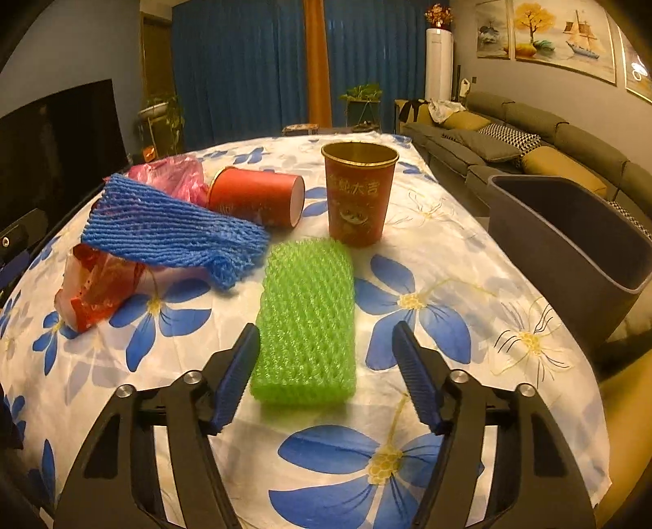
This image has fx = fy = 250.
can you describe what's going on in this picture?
a gripper is reaching over a round table in a living room, where paper cups, crumpled plastic bags and blue and green textured items sit on a floral cloth. behind it there's a green sofa with cushions, framed pictures on the wall and long blue curtains.

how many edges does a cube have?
twelve edges

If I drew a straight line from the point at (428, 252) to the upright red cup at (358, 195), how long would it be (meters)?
0.084 m.

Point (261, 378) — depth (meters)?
0.107 m.

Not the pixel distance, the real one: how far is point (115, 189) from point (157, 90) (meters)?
3.101 m.

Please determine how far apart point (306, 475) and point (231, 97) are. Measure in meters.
3.447 m.

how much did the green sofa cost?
there's no way to tell the sofa's price from a photo.

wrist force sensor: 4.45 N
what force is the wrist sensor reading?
4.45 N

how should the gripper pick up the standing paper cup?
gently by the sides, without crushing it

